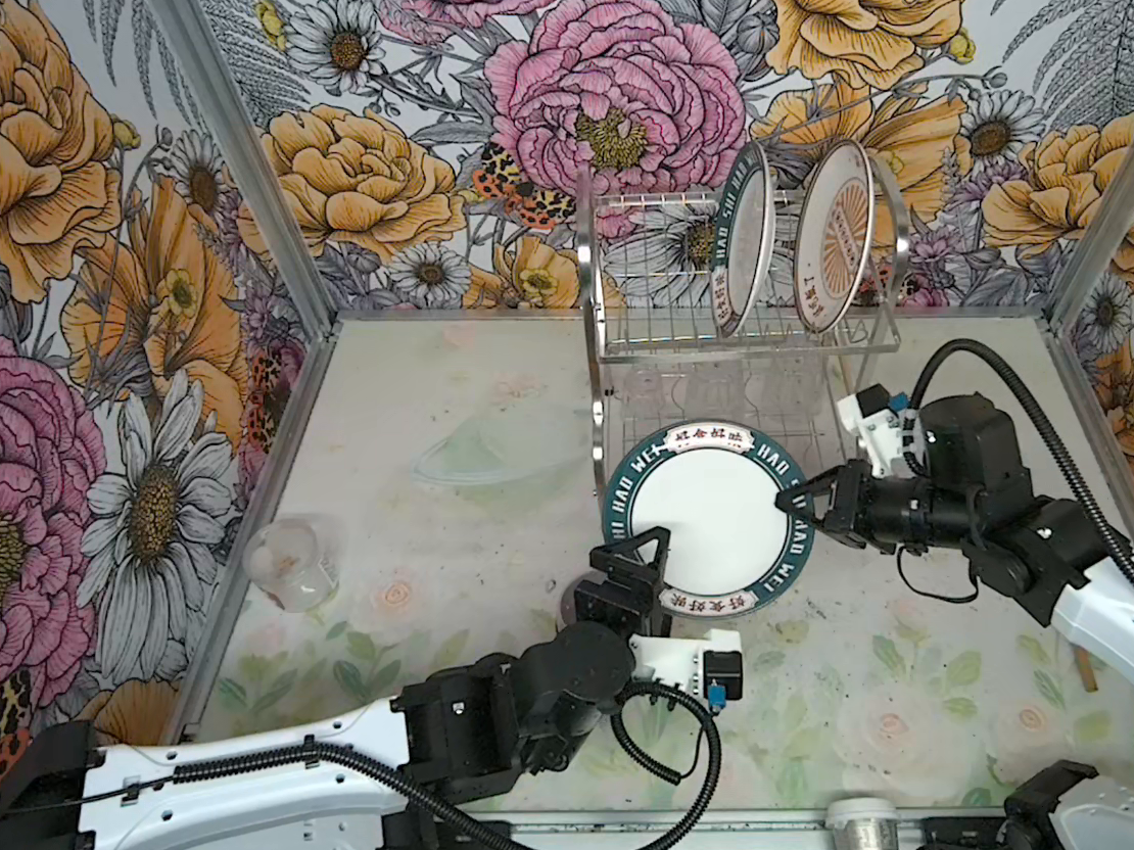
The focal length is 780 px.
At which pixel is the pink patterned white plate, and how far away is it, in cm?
(830, 265), 85.9 cm
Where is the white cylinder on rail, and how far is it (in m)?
(867, 849), 0.723 m
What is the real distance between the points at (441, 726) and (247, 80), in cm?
85.7
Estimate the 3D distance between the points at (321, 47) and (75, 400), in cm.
50.1
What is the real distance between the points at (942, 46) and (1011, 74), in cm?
10.4
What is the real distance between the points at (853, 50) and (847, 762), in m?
0.828
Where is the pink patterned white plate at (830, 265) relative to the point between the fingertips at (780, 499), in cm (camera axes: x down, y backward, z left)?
-24.3, -10.5, -7.1
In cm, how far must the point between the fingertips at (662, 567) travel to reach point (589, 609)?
10.4
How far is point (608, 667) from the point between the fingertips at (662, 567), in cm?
20.1
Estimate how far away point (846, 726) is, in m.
0.840
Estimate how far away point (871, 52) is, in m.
0.968
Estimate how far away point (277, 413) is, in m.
1.165
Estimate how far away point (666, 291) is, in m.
1.266
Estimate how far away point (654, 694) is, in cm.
60.7
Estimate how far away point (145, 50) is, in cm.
86.5
